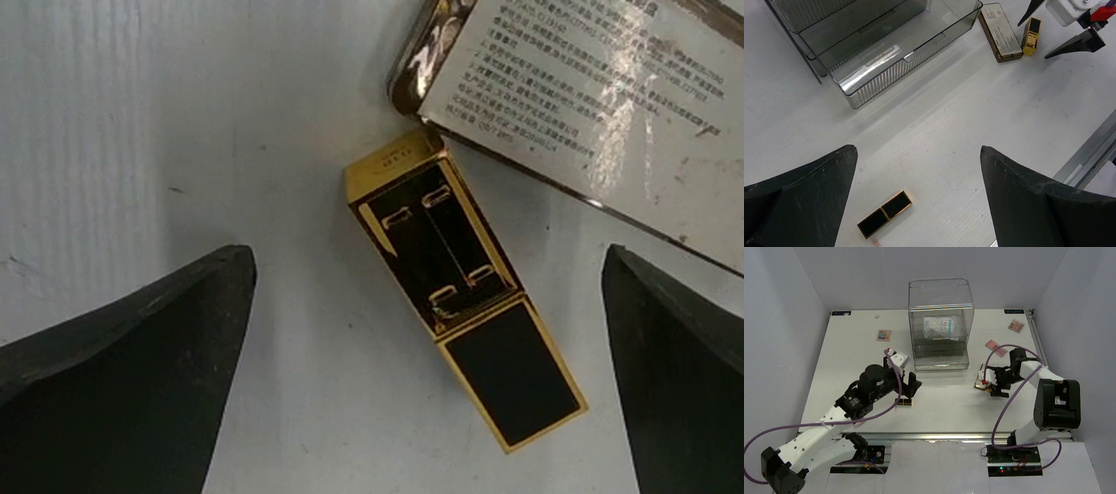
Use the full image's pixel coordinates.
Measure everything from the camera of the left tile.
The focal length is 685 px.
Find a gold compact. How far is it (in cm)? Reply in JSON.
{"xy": [661, 162], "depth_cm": 15.3}
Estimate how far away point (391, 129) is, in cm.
15.0
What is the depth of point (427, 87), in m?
0.137
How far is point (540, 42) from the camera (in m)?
0.139
